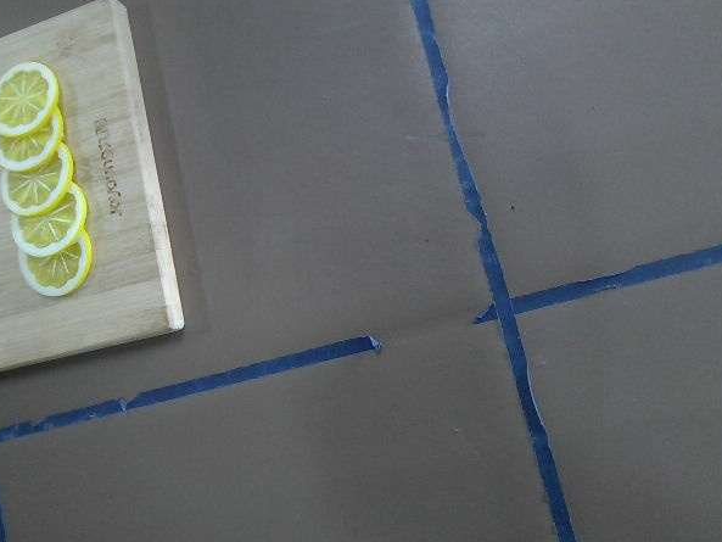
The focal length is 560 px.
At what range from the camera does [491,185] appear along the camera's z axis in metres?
0.347

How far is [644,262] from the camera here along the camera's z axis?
32.7 centimetres

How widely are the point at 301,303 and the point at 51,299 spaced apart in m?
0.180

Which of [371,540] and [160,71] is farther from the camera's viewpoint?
[160,71]

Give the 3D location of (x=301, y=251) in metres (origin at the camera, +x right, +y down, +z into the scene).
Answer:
(-0.040, -0.013, 0.372)

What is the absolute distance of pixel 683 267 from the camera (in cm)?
32.2

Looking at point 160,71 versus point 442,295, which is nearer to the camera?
point 442,295

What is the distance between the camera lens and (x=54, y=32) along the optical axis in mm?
402

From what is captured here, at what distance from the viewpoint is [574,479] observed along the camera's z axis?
0.332m

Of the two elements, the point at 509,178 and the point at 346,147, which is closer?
the point at 509,178

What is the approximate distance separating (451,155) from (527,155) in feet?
0.151

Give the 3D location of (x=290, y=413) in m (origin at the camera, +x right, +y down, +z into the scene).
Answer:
(-0.047, 0.094, 0.370)

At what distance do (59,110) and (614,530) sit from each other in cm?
45.2

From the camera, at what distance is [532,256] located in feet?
1.116

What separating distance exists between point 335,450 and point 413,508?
0.060m

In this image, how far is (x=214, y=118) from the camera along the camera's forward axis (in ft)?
1.275

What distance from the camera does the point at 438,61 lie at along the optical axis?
0.356m

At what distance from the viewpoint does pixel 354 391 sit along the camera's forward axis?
14.23 inches

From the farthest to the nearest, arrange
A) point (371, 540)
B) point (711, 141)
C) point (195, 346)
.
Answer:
point (195, 346)
point (371, 540)
point (711, 141)

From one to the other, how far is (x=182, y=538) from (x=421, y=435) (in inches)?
7.20

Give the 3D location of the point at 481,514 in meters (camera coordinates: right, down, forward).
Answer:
(0.073, 0.147, 0.342)

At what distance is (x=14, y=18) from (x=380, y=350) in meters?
0.379

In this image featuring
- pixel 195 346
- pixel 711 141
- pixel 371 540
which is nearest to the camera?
pixel 711 141
